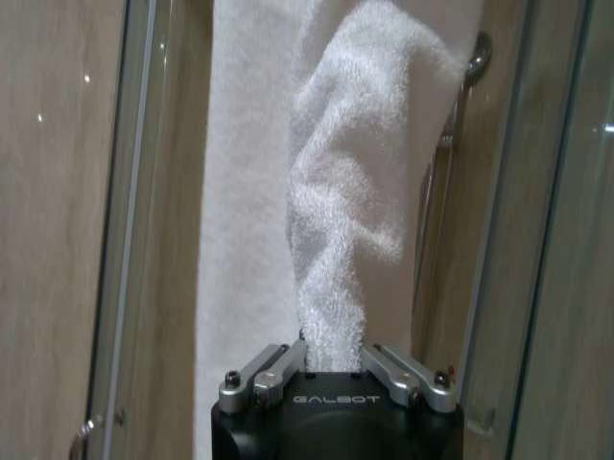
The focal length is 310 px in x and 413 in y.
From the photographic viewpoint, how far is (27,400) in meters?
0.508

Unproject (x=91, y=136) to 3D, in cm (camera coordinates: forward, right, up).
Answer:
(49.2, -35.0, 11.5)

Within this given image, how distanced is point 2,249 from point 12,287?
46 millimetres

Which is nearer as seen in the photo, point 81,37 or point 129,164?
point 129,164

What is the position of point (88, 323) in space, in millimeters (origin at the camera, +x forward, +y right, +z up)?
(501, -361, -110)

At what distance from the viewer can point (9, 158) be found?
18.64 inches

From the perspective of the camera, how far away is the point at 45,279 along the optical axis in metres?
0.485

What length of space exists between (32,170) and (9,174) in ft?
0.104

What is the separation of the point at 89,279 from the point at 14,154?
0.579 ft

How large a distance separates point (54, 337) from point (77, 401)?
87 mm

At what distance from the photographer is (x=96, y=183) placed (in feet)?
1.628

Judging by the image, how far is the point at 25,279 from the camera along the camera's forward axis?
48.7cm

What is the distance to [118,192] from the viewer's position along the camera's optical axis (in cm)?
36.0

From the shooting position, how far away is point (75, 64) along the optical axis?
1.531ft

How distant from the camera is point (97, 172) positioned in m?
0.498

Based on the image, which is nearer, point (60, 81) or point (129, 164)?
point (129, 164)

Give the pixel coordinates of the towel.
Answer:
[336,221]
